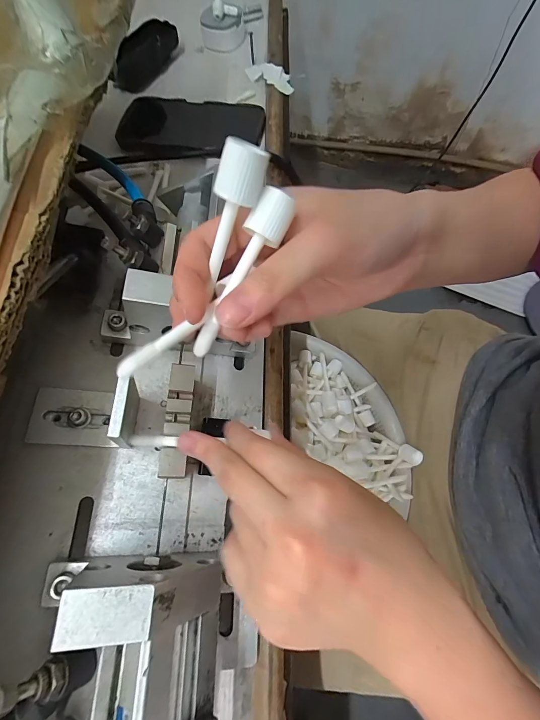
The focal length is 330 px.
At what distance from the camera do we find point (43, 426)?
20.3 cm

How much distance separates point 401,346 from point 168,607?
1.226 ft

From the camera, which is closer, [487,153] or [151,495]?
[151,495]

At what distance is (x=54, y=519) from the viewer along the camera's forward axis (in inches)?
7.66

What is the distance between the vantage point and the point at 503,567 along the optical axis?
11.28 inches

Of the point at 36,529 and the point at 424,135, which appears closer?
the point at 36,529

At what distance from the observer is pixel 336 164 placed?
4.615 ft

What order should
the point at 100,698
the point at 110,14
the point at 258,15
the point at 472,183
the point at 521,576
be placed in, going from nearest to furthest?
1. the point at 100,698
2. the point at 110,14
3. the point at 521,576
4. the point at 258,15
5. the point at 472,183

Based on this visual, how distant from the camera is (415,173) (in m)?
1.324

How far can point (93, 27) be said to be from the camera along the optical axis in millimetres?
210

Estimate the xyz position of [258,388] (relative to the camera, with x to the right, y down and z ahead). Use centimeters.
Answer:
(-0.9, 2.2, 25.8)

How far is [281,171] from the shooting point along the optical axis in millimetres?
357

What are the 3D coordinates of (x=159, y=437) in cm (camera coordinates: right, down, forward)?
(-6.6, 4.7, 19.6)

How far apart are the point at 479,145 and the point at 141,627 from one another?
1.540 meters

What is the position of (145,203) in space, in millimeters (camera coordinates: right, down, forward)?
(-82, -104, 217)

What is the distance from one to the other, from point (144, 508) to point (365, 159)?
5.057 feet

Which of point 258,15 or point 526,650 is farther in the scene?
point 258,15

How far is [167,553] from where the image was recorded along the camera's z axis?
20.5 centimetres

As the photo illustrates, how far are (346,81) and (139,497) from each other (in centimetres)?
142.5

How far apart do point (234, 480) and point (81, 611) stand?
0.077m

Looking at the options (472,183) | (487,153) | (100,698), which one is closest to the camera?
(100,698)

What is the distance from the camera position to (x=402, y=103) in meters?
1.140

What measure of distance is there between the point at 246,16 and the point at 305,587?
0.673 metres
